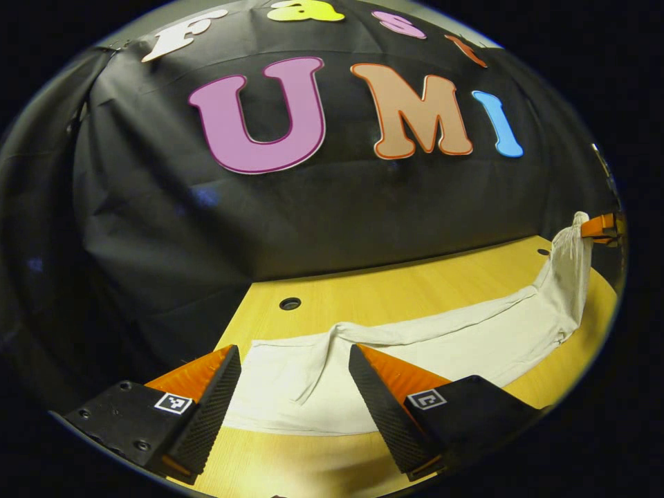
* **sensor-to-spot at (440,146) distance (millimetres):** 468
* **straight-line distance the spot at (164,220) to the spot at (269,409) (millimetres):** 523
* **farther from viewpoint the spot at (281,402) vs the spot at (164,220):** spot at (164,220)
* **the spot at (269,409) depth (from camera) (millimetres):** 212
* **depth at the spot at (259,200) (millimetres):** 477
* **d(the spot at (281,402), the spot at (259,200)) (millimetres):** 453
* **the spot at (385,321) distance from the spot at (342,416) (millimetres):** 231
